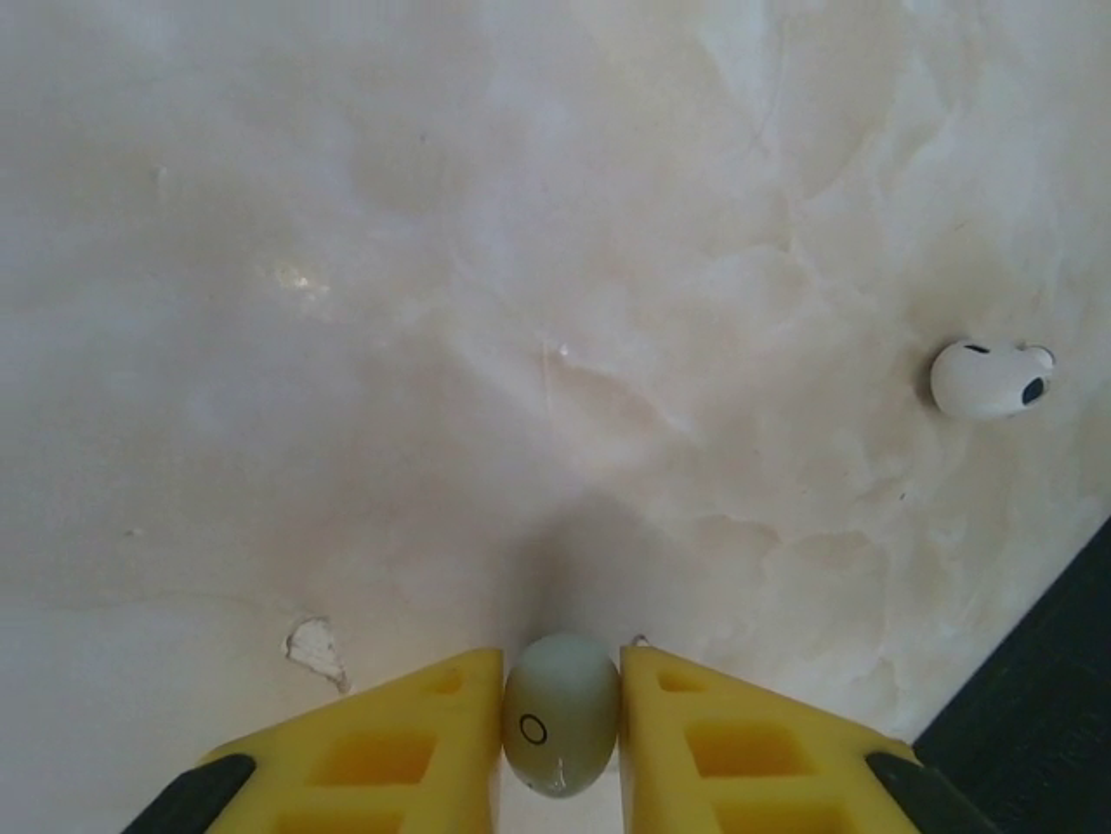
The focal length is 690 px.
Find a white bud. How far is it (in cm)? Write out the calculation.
Location: (990, 377)
Edge pixels: (988, 417), (994, 345)
Size in pixels = √((994 - 988)² + (417 - 345)²) = 72 px
Actual size ≈ 1.2 cm
Distance = focal length · actual size / size in pixels = 690 · 1.2 / 72 = 11.5 cm
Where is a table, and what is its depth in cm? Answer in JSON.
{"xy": [348, 261], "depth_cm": 6.8}
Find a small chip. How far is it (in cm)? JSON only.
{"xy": [315, 645], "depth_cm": 8.1}
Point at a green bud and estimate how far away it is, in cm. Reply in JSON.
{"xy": [559, 725], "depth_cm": 8.2}
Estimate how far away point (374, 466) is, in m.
0.08
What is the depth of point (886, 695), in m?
0.15
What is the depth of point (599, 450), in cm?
9.1
